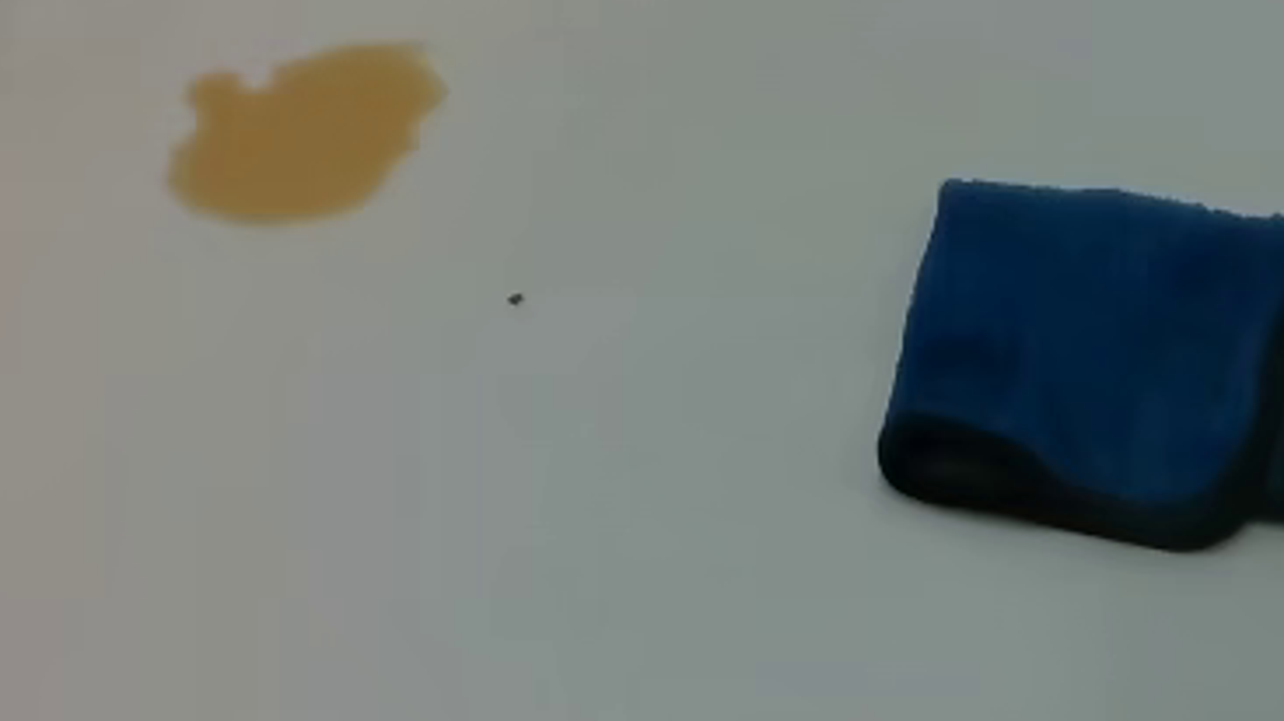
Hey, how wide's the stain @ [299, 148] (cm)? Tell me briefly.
About 7.3 cm across.
